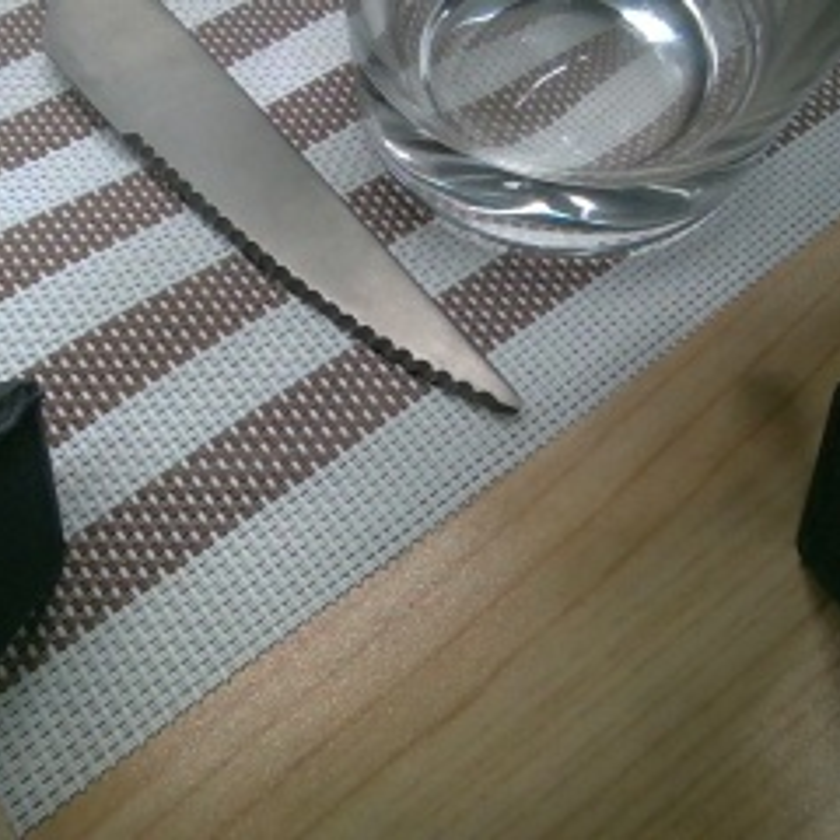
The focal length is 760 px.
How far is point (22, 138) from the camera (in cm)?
12.0
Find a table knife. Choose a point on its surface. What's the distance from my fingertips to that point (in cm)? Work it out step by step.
Where the fingertips would meet: pixel (448, 433), depth ≈ 11.2 cm
Table knife: pixel (278, 187), depth ≈ 11.5 cm
Forward = object depth - fingertip depth = 11.5 - 11.2 = 0.3 cm
Right of the fingertips ≈ -2.5 cm
Down from the fingertips ≈ -3.7 cm
Distance = sqrt(forward^2 + right^2 + down^2) = sqrt(0.3^2 + (-2.5)^2 + (-3.7)^2) = 4.5 cm
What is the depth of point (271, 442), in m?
0.100
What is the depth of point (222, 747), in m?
0.086
